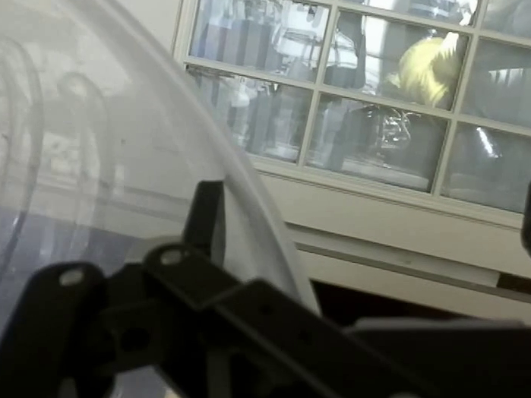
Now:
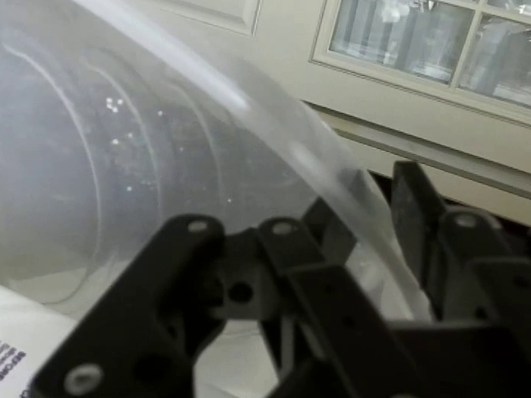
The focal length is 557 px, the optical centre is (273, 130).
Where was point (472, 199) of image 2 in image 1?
[331, 275]
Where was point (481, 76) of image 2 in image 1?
[329, 152]
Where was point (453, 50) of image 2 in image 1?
[300, 129]
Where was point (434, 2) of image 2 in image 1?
[278, 85]
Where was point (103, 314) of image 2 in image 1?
on the gripper
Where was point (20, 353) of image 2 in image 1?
out of view
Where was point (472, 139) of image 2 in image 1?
[325, 215]
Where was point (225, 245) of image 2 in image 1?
on the gripper
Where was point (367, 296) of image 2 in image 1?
on the gripper
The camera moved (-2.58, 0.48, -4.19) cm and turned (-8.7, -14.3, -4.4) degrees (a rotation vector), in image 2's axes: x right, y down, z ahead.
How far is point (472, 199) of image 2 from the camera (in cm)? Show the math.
In image 1: (331, 275)
Lens distortion: small
With the camera's turn undone = (331, 275) rotated by (8.7, 14.3, 4.4) degrees = (466, 202)
Disparity in x = 466 − 472 = -6 px, too small to triangulate
Estimated depth ≈ 137.5 cm
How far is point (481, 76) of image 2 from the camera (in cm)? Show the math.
In image 1: (329, 152)
Lens distortion: small
With the camera's turn undone = (329, 152) rotated by (8.7, 14.3, 4.4) degrees = (478, 76)
Disparity in x = 478 − 481 = -3 px, too small to triangulate
Estimated depth ≈ 126.9 cm
